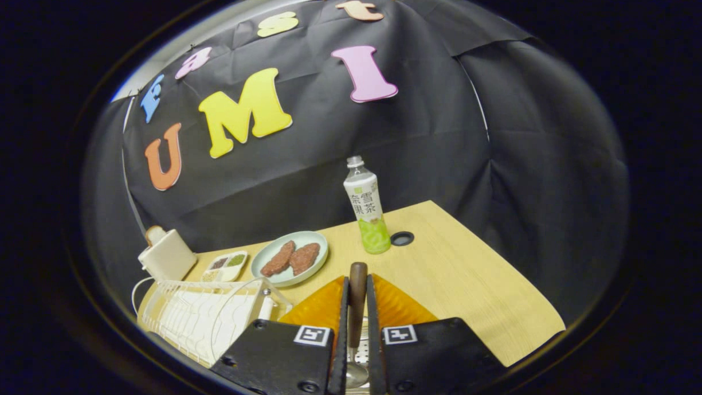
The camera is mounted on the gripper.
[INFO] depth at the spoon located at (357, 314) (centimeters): 11.2
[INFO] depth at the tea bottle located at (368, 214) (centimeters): 31.6
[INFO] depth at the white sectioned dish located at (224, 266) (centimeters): 40.9
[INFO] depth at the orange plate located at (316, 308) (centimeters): 9.1
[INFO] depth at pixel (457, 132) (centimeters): 55.9
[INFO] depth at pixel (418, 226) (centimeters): 41.9
